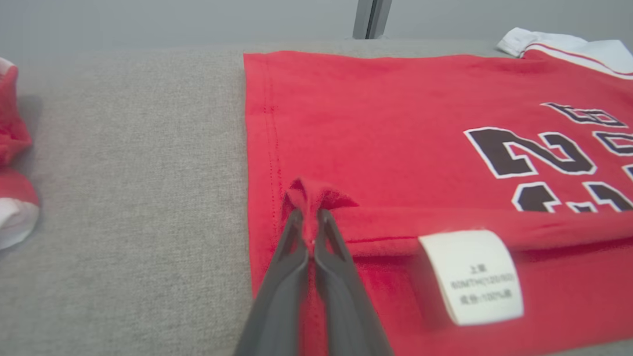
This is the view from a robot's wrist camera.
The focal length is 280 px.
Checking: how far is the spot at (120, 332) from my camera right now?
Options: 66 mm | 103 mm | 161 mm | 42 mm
103 mm
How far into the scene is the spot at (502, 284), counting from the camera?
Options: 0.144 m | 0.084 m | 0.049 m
0.084 m
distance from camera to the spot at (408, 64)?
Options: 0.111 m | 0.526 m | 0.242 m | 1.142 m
0.242 m
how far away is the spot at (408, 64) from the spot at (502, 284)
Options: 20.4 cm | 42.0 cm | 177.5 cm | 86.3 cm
20.4 cm
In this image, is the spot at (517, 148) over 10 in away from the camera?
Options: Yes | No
No
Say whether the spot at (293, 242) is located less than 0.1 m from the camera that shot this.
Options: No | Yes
Yes
